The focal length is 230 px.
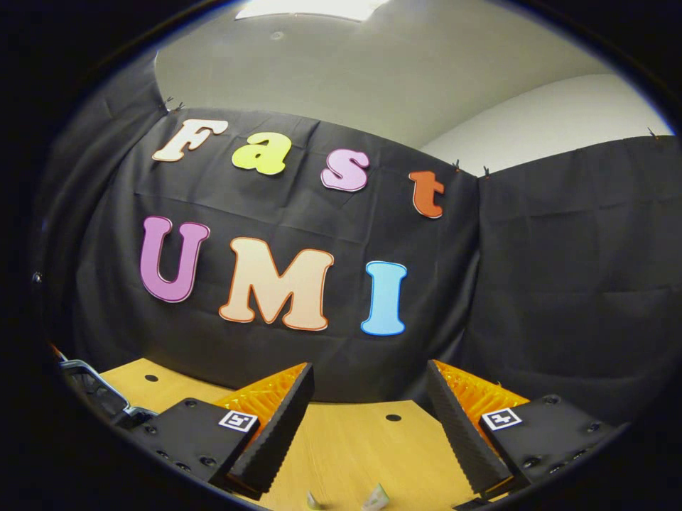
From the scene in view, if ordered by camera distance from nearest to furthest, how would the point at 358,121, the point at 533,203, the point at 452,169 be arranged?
the point at 533,203 < the point at 452,169 < the point at 358,121

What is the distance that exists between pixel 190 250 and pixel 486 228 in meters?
1.326

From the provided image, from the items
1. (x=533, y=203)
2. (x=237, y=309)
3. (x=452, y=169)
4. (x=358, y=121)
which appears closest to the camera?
(x=237, y=309)

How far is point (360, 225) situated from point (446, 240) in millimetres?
419

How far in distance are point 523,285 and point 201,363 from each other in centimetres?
129.8

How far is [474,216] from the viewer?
1.051 meters

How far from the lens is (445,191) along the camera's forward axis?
1045 millimetres

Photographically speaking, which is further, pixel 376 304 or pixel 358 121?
pixel 358 121

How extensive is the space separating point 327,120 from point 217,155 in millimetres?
1945

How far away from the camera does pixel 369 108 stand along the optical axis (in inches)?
75.39

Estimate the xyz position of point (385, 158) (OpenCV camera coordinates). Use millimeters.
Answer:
(198, -526, 980)

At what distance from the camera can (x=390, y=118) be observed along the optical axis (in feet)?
6.660

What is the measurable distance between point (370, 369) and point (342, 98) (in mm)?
2534

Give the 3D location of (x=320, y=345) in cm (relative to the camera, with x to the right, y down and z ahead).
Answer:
(-7.5, 34.1, 70.6)

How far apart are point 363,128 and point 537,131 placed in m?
1.870

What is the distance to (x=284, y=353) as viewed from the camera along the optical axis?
67.2 centimetres

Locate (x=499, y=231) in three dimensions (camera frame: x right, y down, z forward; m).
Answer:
(0.783, -0.146, 0.930)

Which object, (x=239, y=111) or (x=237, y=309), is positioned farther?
(x=239, y=111)

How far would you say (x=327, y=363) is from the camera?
69.8cm

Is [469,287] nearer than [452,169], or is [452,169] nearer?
[469,287]

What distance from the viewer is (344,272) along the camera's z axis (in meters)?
0.796

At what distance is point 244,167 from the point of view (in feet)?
2.571

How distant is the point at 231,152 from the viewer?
781 millimetres
